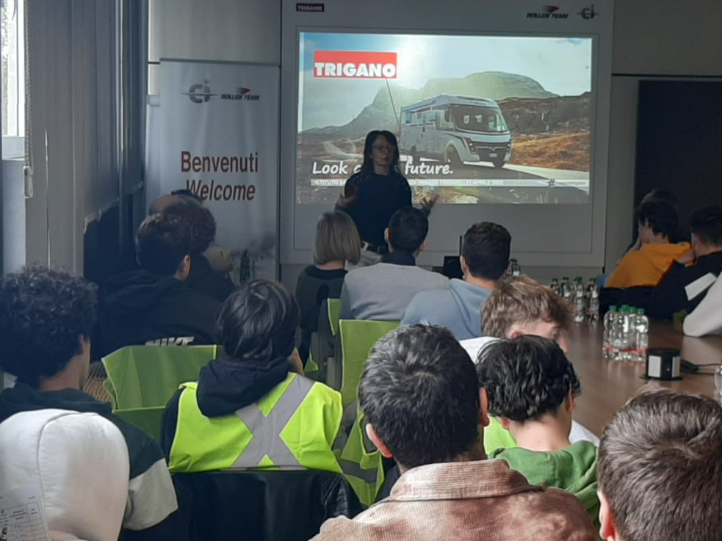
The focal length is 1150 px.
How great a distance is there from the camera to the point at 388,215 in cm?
769

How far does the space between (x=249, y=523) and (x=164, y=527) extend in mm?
354

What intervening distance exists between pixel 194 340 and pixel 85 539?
2.15 m

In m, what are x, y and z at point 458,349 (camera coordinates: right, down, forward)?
(0.18, 0.14, 2.12)

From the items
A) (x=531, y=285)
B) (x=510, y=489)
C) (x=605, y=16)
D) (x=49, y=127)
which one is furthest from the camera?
(x=605, y=16)

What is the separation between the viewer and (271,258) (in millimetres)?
9083

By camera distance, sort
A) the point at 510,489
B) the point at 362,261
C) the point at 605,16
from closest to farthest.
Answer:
the point at 510,489 < the point at 362,261 < the point at 605,16

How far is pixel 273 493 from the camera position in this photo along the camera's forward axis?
9.46ft

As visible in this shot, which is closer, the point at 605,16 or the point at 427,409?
the point at 427,409

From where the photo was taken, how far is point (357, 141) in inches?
369

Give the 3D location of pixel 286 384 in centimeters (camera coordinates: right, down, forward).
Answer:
(-20, 30, 305)

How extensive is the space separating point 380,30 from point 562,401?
7.11 m

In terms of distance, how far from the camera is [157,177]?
30.7ft

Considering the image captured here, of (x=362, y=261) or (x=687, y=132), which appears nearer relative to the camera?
(x=362, y=261)

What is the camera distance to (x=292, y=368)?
3.31 metres

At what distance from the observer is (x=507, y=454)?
2415 millimetres

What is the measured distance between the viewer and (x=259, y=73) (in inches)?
351

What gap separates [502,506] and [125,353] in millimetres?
2127

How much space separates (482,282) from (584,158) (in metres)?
5.09

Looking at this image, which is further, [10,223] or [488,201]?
[488,201]

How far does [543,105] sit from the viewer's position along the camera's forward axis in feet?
30.6

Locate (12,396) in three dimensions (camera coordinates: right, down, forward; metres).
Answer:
(-0.73, 0.26, 2.47)

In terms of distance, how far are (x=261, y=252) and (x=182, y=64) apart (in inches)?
60.7
